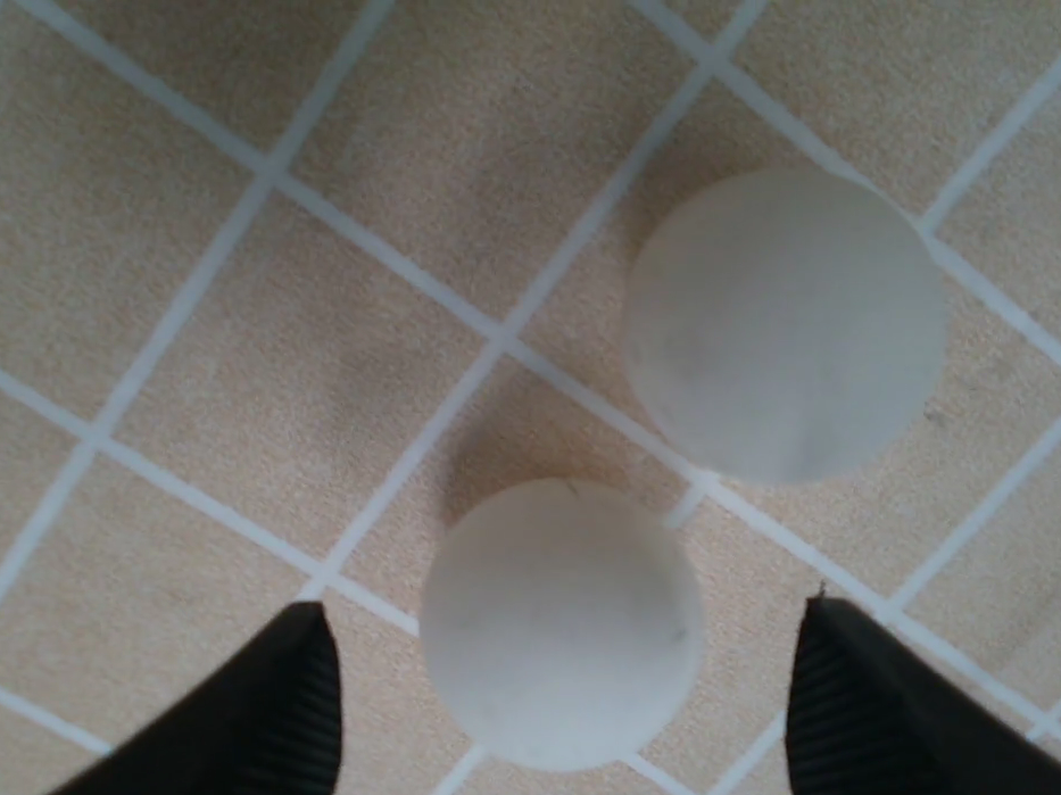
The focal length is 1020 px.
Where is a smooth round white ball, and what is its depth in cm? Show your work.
Pixel: (558, 598)
Opposite edges: (459, 522), (663, 727)
Size in the image = √((663 - 459)² + (727 - 522)²) = 289 px
Actual size ≈ 3.8 cm
Distance = focal length · actual size / size in the image = 1020 · 3.8 / 289 = 13.4 cm
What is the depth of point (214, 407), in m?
0.150
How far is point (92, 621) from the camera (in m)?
0.161
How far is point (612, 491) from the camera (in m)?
0.140
